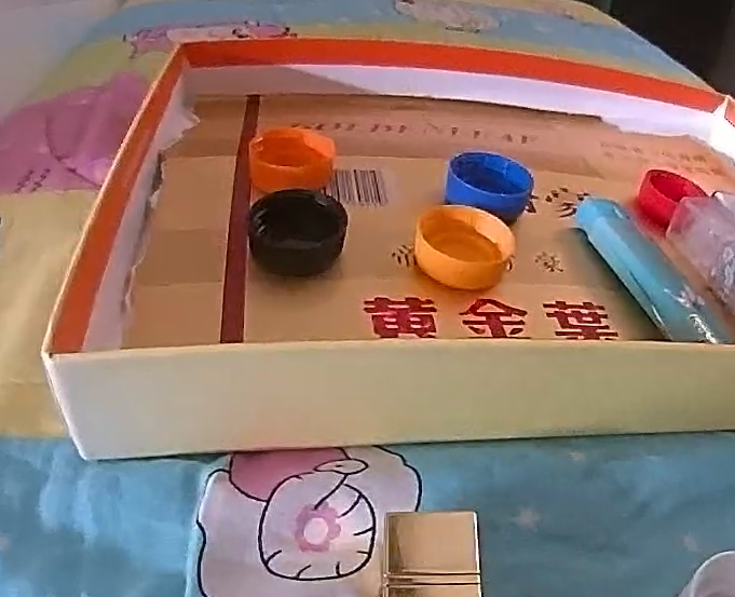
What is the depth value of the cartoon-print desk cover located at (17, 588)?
roughly 11.7 cm
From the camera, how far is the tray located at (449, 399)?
roughly 14.5 cm
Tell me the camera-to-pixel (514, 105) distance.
roughly 33.9 cm
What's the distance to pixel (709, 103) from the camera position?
roughly 34.2 cm
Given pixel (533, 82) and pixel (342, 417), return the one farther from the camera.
pixel (533, 82)
